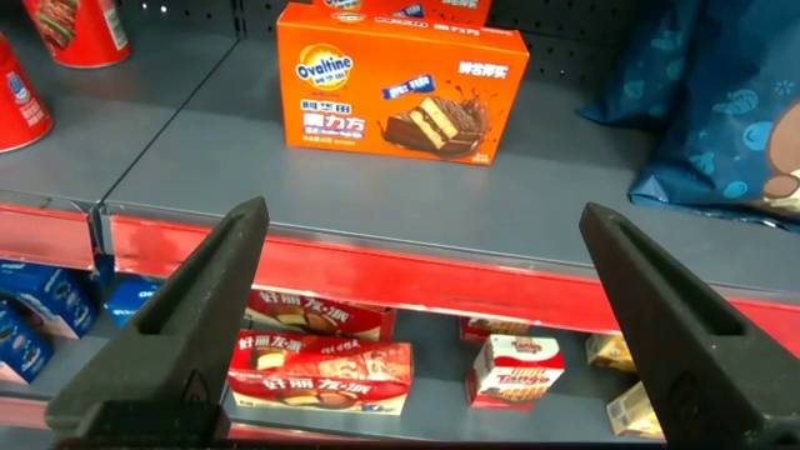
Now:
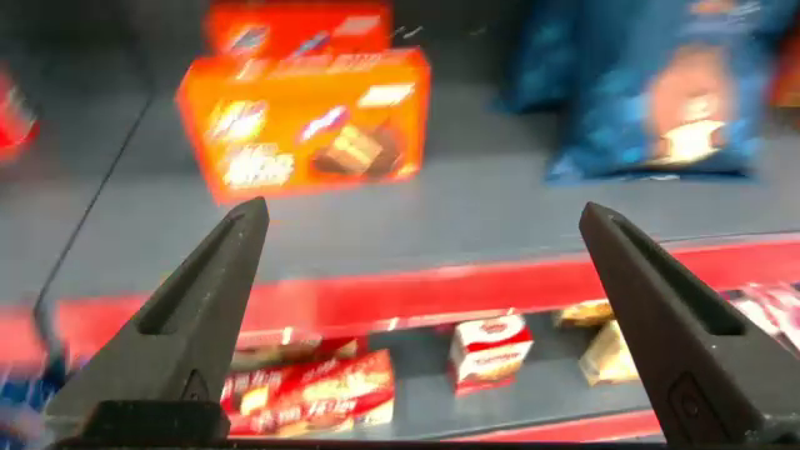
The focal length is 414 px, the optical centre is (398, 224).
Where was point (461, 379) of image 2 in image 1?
[481, 391]
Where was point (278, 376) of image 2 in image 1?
[297, 345]
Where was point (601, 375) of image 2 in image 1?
[630, 425]
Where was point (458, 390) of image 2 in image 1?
[473, 402]
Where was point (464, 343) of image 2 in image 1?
[492, 355]
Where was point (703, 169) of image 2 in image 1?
out of view
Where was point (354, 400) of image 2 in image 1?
[367, 386]
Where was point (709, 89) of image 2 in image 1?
out of view
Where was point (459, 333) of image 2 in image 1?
[490, 343]
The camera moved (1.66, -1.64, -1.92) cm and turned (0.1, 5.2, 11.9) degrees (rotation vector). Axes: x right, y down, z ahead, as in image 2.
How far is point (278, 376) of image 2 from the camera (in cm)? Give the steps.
In image 1: (297, 345)
Lens distortion: small
Corrected for the turn = (297, 345) rotated by (-0.1, -5.2, -11.9) degrees = (285, 371)
Parallax in x = 285 - 278 = 7 px, too small to triangulate
Estimated depth ~ 53.9 cm
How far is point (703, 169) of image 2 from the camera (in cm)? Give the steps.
In image 1: out of view, so can't triangulate
Estimated depth ~ 39.1 cm
